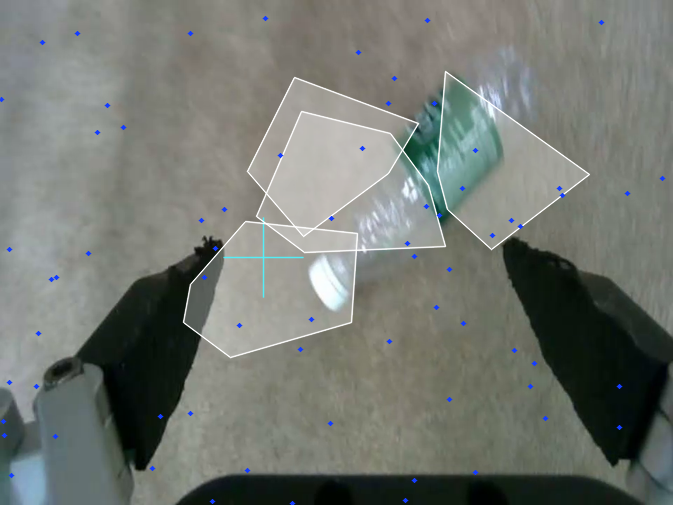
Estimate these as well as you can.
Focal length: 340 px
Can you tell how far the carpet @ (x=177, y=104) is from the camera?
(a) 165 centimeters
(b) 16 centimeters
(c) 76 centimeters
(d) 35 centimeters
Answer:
d
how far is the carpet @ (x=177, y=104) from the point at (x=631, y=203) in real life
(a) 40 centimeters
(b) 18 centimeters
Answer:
a
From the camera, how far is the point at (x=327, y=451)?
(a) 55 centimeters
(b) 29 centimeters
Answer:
b
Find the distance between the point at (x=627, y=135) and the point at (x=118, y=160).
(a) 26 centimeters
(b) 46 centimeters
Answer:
b
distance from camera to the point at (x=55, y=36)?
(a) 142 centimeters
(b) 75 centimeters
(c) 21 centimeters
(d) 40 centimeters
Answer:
d
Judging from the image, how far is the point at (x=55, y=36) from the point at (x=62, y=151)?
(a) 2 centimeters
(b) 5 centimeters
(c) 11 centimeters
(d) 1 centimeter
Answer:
c
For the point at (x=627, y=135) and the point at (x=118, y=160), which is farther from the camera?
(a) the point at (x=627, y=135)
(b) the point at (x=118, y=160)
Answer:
b
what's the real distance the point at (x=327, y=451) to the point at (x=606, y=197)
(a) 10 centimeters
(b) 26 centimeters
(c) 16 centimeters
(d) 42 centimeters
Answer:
b
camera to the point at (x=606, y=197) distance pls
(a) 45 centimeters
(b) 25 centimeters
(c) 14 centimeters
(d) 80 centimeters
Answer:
b
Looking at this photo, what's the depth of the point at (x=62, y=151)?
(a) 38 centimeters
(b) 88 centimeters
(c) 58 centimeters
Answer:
a
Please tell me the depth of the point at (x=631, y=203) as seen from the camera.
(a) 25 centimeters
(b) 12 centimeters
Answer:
a
